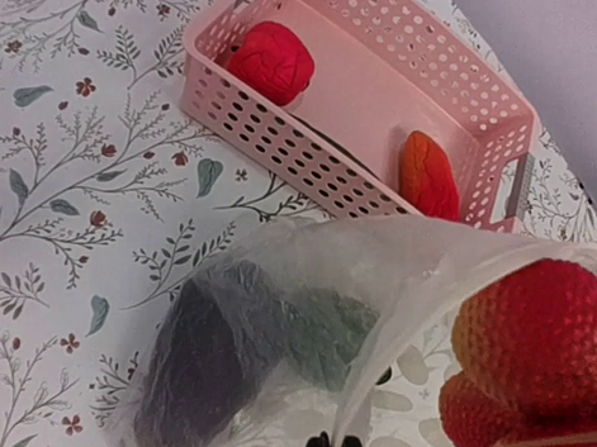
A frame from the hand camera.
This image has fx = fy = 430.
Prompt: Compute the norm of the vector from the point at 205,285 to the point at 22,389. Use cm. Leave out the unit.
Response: 14.9

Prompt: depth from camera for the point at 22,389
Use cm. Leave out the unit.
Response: 23.2

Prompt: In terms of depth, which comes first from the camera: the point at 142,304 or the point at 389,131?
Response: point at 142,304

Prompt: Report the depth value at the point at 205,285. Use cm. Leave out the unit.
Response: 28.8

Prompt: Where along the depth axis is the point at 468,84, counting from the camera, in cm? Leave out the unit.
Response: 40.3

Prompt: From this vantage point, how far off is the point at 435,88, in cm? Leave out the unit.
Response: 42.7

